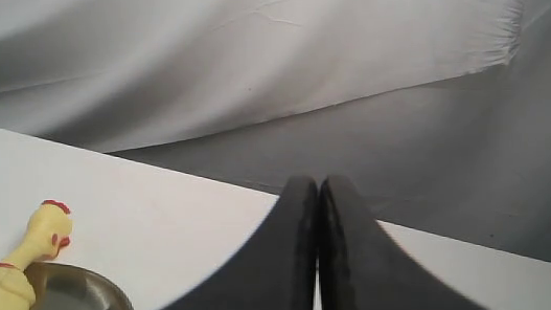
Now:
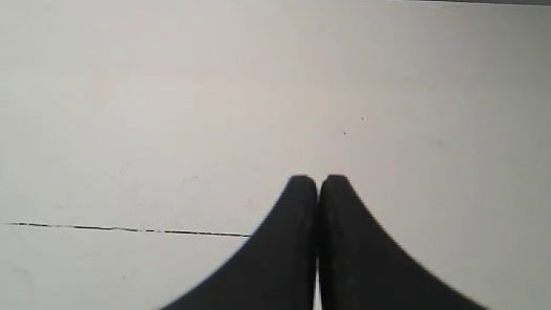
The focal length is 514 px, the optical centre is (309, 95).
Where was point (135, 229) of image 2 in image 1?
out of view
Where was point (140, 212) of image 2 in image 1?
out of view
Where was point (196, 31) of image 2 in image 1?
hidden
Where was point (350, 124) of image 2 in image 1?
out of view
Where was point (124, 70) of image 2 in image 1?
hidden
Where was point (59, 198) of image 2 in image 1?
out of view
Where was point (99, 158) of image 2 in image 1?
out of view
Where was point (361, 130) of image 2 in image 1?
out of view
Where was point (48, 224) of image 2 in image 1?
out of view
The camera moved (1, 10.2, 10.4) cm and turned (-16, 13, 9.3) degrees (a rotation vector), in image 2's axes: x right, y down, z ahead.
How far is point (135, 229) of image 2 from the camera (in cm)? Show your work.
Match in image 1: out of view, so can't triangulate
Depth by eye: about 34.6 cm
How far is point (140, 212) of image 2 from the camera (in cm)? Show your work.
Match in image 1: out of view, so can't triangulate
Depth by eye: about 35.9 cm
